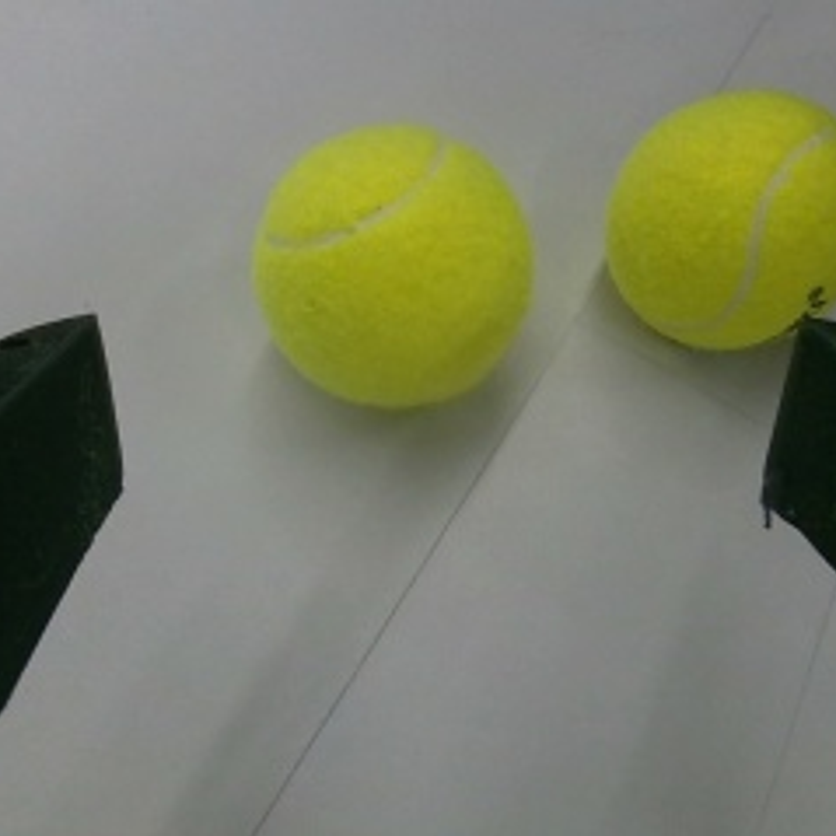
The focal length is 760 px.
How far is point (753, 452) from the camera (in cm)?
21.0
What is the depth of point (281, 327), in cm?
17.1
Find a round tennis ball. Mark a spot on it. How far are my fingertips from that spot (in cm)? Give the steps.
Where the fingertips would meet: at (428, 387), depth: about 10.8 cm
Round tennis ball: at (743, 197), depth: about 17.4 cm
Ahead = object depth - fingertip depth = 17.4 - 10.8 = 6.6 cm
Right of the fingertips: about 7.5 cm
Down from the fingertips: about -4.6 cm
Straight-line distance = sqrt(ahead^2 + right^2 + down^2) = sqrt(6.6^2 + 7.5^2 + (-4.6)^2) = 11.0 cm
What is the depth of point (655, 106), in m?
0.276
